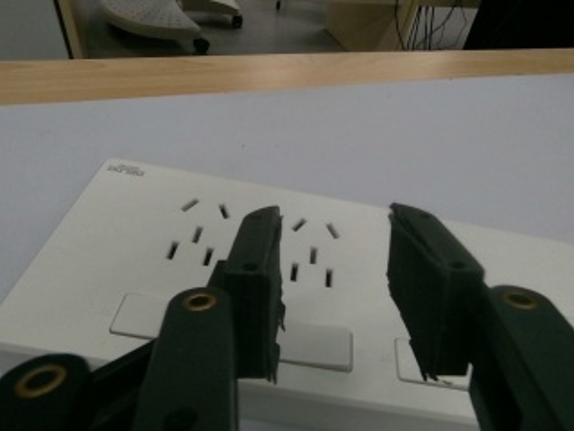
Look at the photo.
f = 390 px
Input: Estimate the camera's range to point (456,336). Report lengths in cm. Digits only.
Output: 7.5
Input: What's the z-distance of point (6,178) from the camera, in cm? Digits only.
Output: 18.5
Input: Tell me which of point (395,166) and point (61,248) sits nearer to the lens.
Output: point (61,248)
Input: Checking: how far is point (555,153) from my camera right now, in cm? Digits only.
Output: 27.9
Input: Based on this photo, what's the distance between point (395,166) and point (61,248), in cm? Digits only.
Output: 18.2
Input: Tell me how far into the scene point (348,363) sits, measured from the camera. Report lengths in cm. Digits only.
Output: 11.9
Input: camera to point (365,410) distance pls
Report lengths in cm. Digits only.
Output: 11.5
